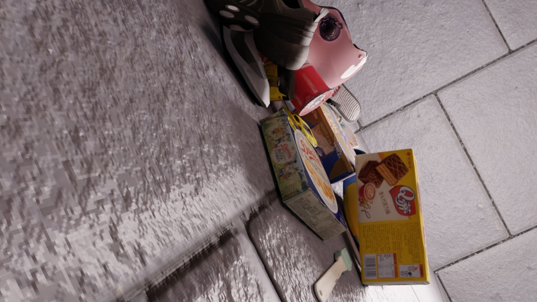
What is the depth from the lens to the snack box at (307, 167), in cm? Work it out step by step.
Edges: (273, 113), (325, 240)
Real span across the view ≈ 19.5 cm
Apparent span = √((325 - 273)² + (240 - 113)²) = 137 px
Focal length ≈ 450 px
Distance = focal length × real span / apparent span = 450 × 19.5 / 137 = 64.1 cm
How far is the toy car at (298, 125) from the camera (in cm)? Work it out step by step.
Edges: (281, 106), (317, 145)
Real span across the view ≈ 8.9 cm
Apparent span = √((317 - 281)² + (145 - 106)²) = 53 px
Distance = focal length × real span / apparent span = 450 × 8.9 / 53 = 75.6 cm
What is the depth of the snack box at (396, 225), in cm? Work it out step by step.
Edges: (386, 151), (396, 284)
Real span across the view ≈ 23.8 cm
Apparent span = √((396 - 386)² + (284 - 151)²) = 133 px
Distance = focal length × real span / apparent span = 450 × 23.8 / 133 = 80.5 cm
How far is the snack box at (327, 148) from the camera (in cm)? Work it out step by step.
Edges: (319, 105), (350, 176)
Real span across the view ≈ 15.8 cm
Apparent span = √((350 - 319)² + (176 - 105)²) = 77 px
Distance = focal length × real span / apparent span = 450 × 15.8 / 77 = 92.3 cm
